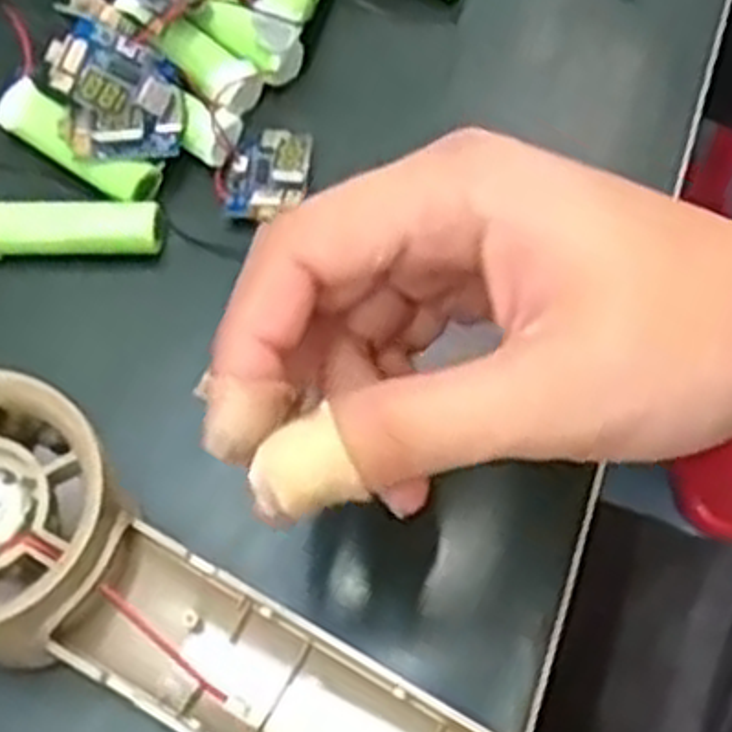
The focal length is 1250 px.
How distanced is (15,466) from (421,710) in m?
0.10

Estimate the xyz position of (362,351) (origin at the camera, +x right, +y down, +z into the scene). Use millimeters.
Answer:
(-1, -3, 276)

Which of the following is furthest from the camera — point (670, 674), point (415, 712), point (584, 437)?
point (670, 674)

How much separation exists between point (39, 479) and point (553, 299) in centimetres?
12.2

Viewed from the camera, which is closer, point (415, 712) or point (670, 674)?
point (415, 712)

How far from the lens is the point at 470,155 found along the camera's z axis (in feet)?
0.78

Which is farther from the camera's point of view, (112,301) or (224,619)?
(112,301)

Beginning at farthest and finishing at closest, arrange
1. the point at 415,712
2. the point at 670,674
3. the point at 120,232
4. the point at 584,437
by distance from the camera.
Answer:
the point at 670,674, the point at 120,232, the point at 415,712, the point at 584,437

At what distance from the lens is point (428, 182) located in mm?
236

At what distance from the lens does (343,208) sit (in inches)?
9.33

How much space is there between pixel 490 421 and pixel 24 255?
0.17 metres

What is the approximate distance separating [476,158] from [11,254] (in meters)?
0.16

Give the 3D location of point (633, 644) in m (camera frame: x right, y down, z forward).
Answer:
(0.112, 0.116, 0.518)

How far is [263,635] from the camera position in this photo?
0.28 metres

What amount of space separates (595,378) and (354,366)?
62mm

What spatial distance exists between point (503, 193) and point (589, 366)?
0.120ft

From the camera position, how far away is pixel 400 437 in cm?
23.4

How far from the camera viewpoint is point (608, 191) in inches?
9.56

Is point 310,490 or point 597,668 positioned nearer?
point 310,490

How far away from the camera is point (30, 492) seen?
0.28 metres

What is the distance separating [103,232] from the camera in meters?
0.34

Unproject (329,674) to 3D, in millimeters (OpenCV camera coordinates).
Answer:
(-8, 68, 281)

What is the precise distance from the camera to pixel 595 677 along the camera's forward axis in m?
0.53
